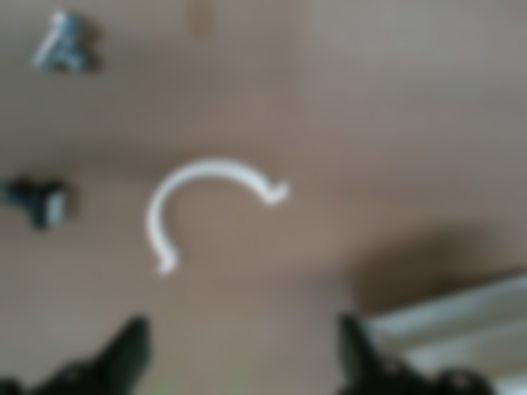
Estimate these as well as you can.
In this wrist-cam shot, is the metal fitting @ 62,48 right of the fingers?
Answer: no
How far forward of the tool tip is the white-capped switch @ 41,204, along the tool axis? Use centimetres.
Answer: approximately 18.9 centimetres
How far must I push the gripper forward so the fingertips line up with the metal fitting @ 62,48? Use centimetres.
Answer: approximately 14.6 centimetres
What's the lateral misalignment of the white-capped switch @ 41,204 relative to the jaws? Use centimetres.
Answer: 23.8 centimetres left
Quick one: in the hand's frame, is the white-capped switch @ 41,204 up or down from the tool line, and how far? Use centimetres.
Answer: 4.2 centimetres up
